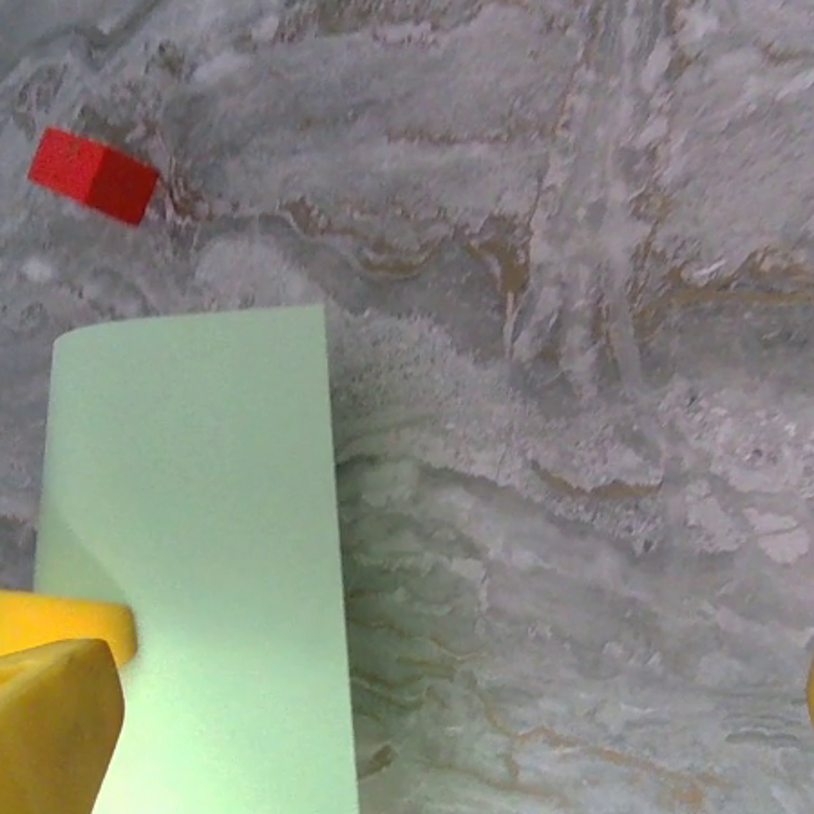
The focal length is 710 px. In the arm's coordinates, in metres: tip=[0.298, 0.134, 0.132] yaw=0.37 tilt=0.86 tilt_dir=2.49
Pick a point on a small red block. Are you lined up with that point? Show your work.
Small red block: at (80, 167)
Spot straight below the gripper: (690, 624)
Error right in the image ≈ -0.248 m
Error up in the image ≈ 0.204 m
Image right, in the arm's axes = (cos(yaw), sin(yaw)) = (cos(0.37), sin(0.37)) = (0.932, 0.362)
Image up, in the arm's axes = (-sin(yaw), cos(yaw)) = (-0.362, 0.932)
Move = error right * image right + error up * image up = -0.248 * (0.932, 0.362) + 0.204 * (-0.362, 0.932) = (-0.305, 0.100) m
Target = tip + move = (0.298, 0.134) + (-0.305, 0.100) = (-0.007, 0.234) m
Length of the move = sqrt((-0.305)^2 + 0.100^2) = 0.321 m
Lined up (within 0.02 m)? 0.321 >= 0.02, so no
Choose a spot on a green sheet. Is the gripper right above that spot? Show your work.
Green sheet: at (189, 491)
Spot straight below the gripper: (690, 624)
Error right in the image ≈ -0.118 m
Error up in the image ≈ 0.039 m
Image right, in the arm's axes = (cos(yaw), sin(yaw)) = (cos(0.37), sin(0.37)) = (0.932, 0.362)
Image up, in the arm's axes = (-sin(yaw), cos(yaw)) = (-0.362, 0.932)
Move = error right * image right + error up * image up = -0.118 * (0.932, 0.362) + 0.039 * (-0.362, 0.932) = (-0.124, -0.006) m
Target = tip + move = (0.298, 0.134) + (-0.124, -0.006) = (0.174, 0.128) m
Length of the move = sqrt((-0.124)^2 + (-0.006)^2) = 0.124 m
Lined up (within 0.02 m)? 0.124 >= 0.02, so no
